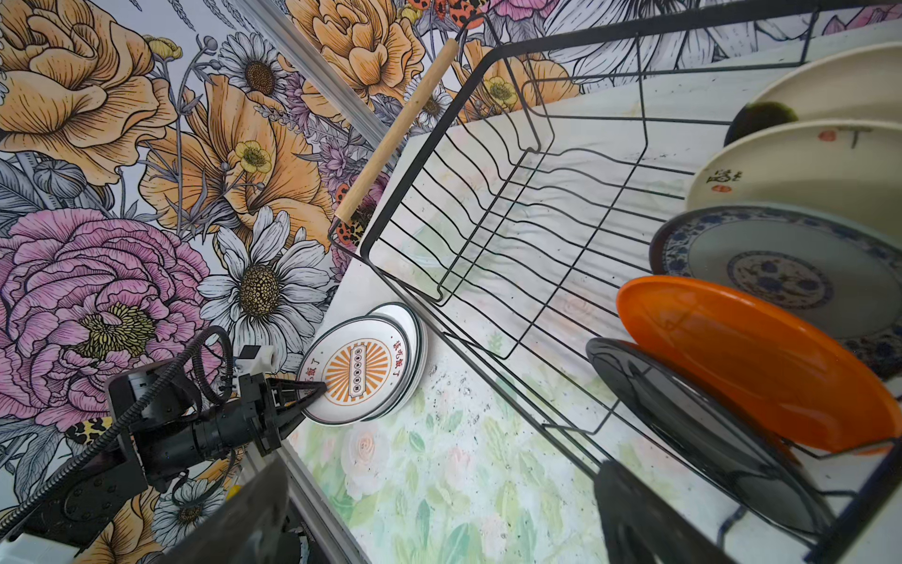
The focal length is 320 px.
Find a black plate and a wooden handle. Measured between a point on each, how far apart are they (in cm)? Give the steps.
Black plate: pixel (715, 447), depth ≈ 20.5 cm
Wooden handle: pixel (446, 55), depth ≈ 38.9 cm
Offset in the image plane ≈ 40.9 cm
Depth offset = 38.9 − 20.5 = 18.4 cm
Straight-line distance = √(offset in the image plane² + depth offset²) = √(40.9² + 18.4²) = 44.8 cm
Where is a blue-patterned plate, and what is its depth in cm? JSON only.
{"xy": [806, 261], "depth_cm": 19.4}
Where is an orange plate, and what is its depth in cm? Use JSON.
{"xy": [743, 347], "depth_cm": 20.4}
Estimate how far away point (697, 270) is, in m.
0.259
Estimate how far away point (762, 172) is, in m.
0.220
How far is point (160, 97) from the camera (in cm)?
53.3
